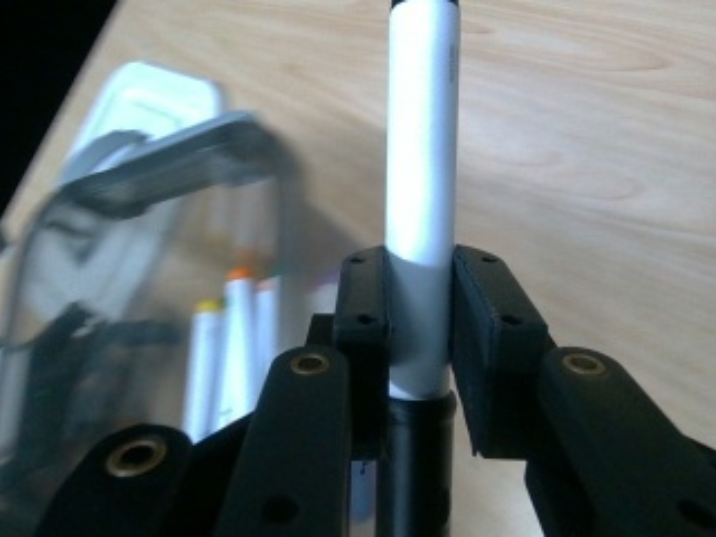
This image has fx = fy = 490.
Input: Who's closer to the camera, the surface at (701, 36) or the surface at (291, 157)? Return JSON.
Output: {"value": "surface at (291, 157)"}
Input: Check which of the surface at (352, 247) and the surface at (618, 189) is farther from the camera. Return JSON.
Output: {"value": "surface at (352, 247)"}
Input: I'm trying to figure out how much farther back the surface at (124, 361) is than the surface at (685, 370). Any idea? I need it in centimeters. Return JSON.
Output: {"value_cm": 14.1}
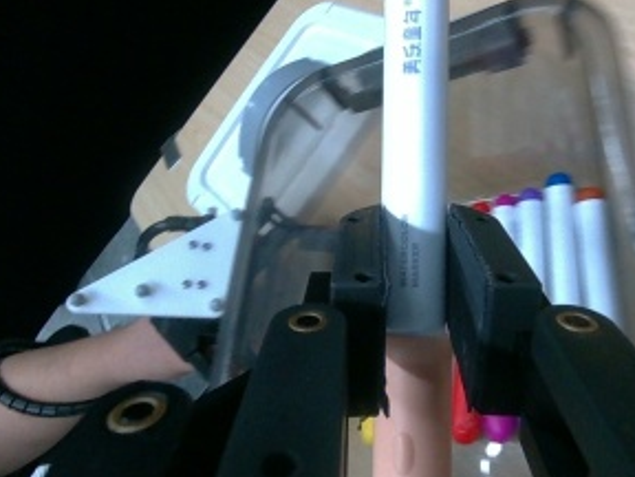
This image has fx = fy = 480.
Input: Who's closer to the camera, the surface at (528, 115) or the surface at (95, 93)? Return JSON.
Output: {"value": "surface at (528, 115)"}
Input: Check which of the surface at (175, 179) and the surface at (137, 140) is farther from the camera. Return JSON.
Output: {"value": "surface at (137, 140)"}
